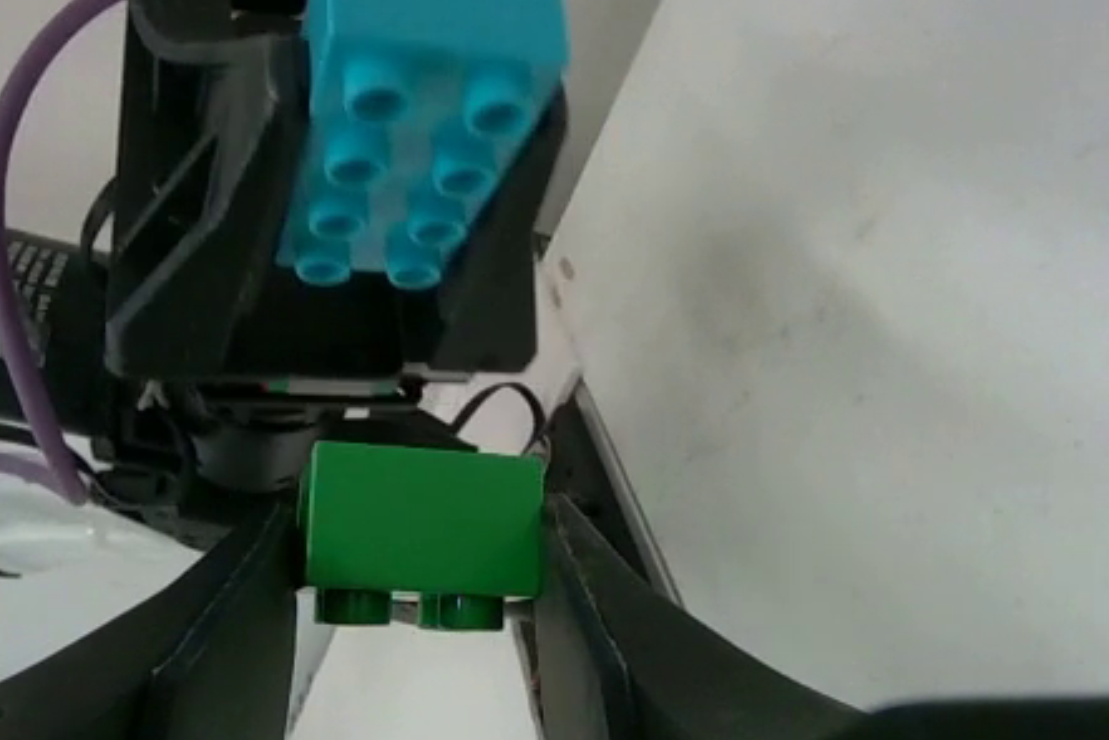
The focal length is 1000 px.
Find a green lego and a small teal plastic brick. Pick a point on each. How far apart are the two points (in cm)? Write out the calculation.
Green lego: pixel (436, 527), depth ≈ 12.8 cm
Small teal plastic brick: pixel (436, 28), depth ≈ 12.6 cm
Gap in the image plane ≈ 6.4 cm
Depth gap = 12.8 - 12.6 = 0.2 cm
Straight-line distance = √(gap in the image plane² + depth gap²) = √(6.4² + 0.2²) = 6.4 cm
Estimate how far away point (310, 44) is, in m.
0.14
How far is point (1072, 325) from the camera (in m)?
0.26
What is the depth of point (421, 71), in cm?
12.9
